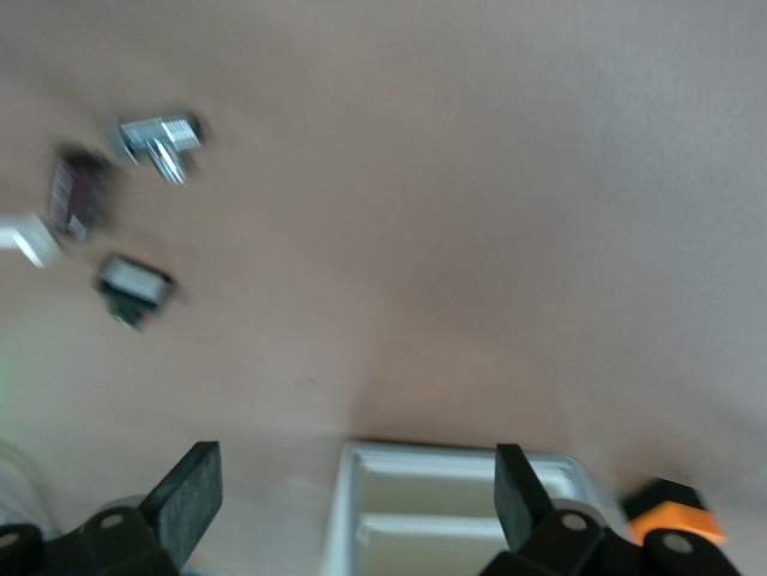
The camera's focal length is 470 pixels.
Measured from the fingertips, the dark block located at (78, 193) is 29cm away.
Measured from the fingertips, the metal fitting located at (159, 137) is 25cm away.
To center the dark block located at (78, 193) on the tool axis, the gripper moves 20cm to the left and 12cm up.
